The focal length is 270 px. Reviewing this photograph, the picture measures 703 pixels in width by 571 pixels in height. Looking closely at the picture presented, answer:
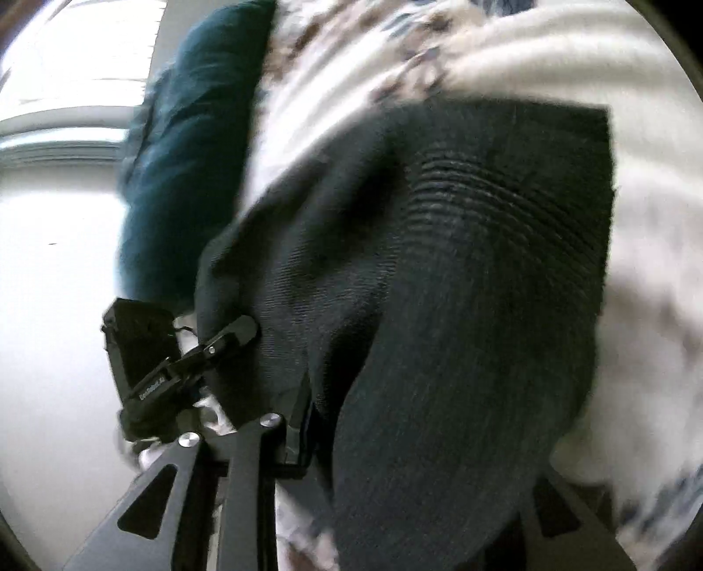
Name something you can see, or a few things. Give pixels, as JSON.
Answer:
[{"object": "dark teal pillow", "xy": [189, 145]}]

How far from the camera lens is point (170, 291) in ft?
1.24
